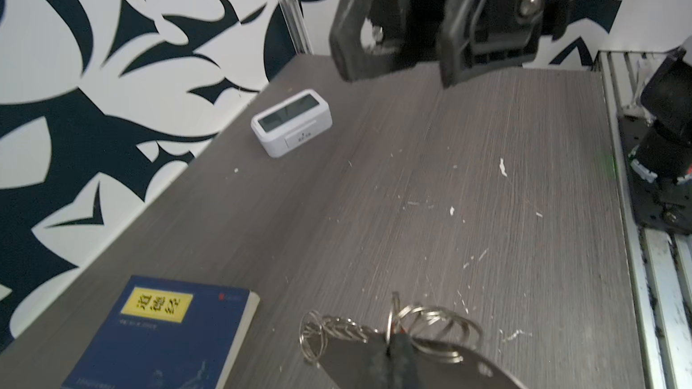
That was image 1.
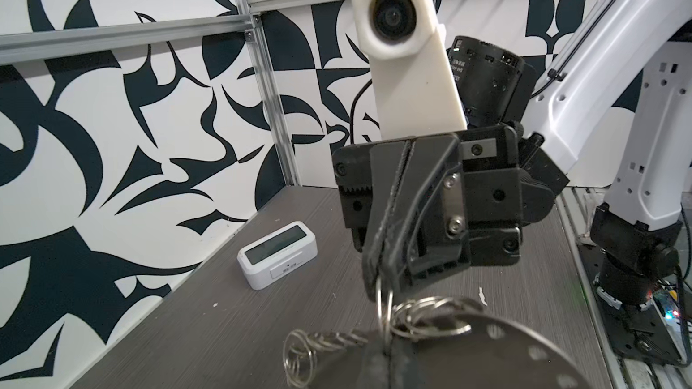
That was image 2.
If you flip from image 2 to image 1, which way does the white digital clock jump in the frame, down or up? up
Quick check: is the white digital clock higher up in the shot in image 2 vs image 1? no
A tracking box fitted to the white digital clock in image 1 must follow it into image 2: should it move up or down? down
